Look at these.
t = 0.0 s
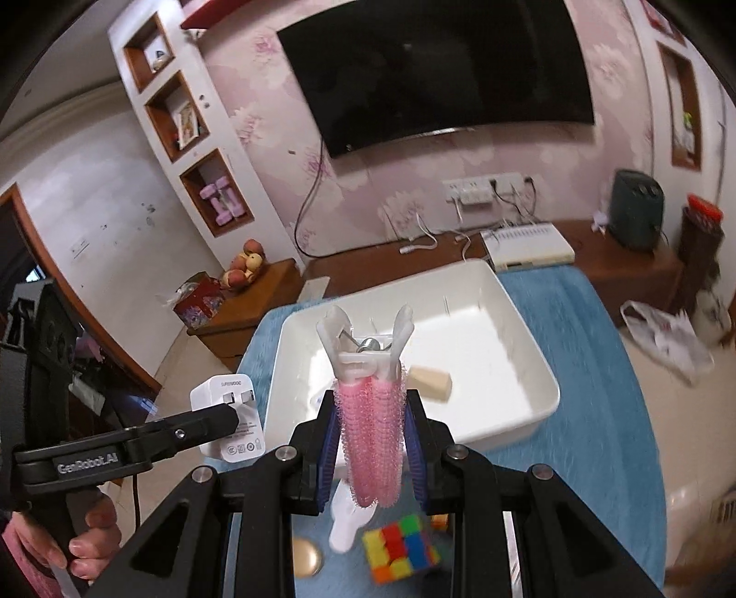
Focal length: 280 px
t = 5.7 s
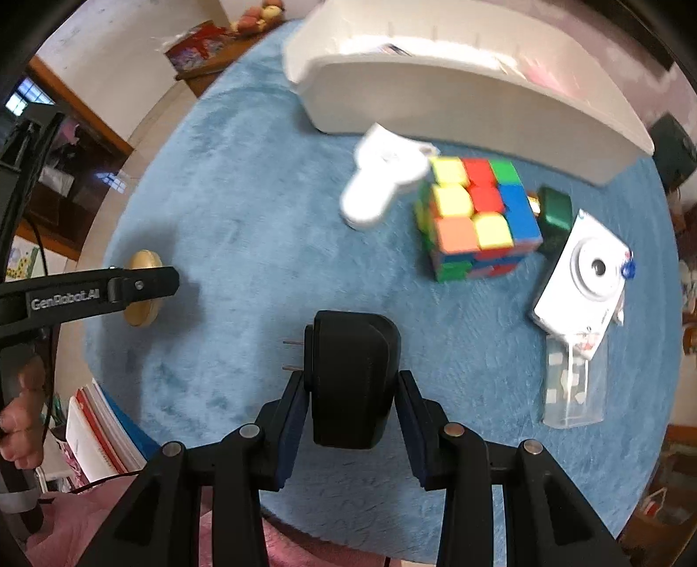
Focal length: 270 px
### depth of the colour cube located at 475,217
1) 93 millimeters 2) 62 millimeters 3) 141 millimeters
3) 141 millimeters

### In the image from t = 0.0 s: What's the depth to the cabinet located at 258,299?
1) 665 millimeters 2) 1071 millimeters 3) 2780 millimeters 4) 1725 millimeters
2) 1071 millimeters

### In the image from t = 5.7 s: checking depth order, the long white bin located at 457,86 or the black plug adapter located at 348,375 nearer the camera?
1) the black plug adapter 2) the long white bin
1) the black plug adapter

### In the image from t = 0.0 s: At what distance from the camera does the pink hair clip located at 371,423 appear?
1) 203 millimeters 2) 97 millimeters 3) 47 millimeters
2) 97 millimeters

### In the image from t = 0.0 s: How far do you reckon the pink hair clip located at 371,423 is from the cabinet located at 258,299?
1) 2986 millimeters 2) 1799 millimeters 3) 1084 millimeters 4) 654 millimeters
3) 1084 millimeters

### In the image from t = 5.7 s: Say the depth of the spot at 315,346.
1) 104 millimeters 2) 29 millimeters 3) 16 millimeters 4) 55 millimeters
1) 104 millimeters

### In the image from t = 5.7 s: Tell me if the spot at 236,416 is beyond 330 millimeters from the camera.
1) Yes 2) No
2) No

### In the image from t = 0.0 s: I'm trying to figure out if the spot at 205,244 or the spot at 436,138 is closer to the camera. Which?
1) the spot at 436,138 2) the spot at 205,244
1) the spot at 436,138

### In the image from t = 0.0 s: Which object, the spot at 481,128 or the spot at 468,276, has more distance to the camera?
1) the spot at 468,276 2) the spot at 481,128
2) the spot at 481,128

